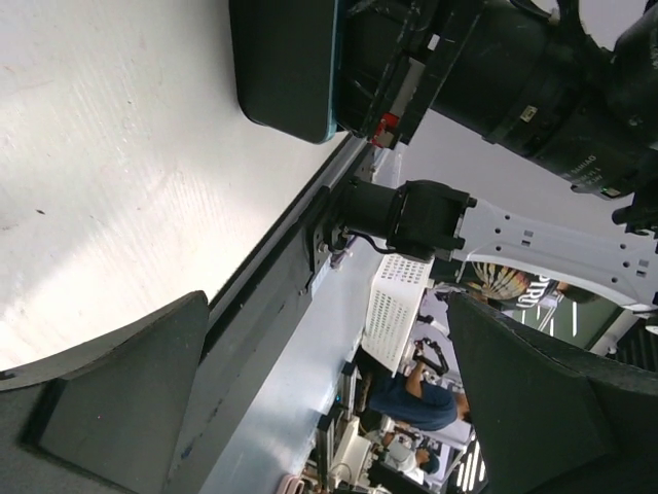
[INFO] gap fingertips the case seen at (283, 62) (inches): 5.5
